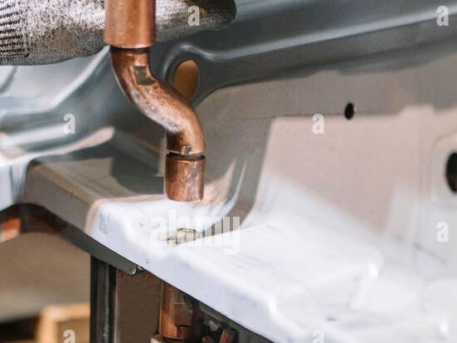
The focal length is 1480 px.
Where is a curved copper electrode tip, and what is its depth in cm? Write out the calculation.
Position in the image: (168, 120)
Edge pixels: (128, 49), (201, 198)
Size in the image = √((201 - 128)² + (198 - 49)²) = 166 px
Actual size ≈ 11.3 cm
Distance = focal length · actual size / size in the image = 1480 · 11.3 / 166 = 100.7 cm
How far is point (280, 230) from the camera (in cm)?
101.3
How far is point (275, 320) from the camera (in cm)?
89.2
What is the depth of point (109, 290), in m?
1.169
